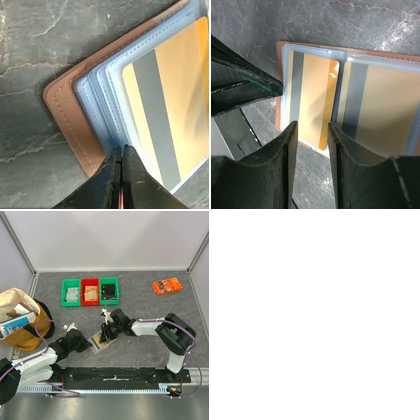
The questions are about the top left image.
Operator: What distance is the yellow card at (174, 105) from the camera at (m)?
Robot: 0.161 m.
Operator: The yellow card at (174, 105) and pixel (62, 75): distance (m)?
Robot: 0.062 m.
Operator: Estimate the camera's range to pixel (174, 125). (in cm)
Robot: 16.6 cm.
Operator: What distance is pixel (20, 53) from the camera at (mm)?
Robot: 116 mm.
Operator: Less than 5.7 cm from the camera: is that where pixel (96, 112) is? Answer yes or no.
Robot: No.
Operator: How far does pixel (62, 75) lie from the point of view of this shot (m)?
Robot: 0.128 m.
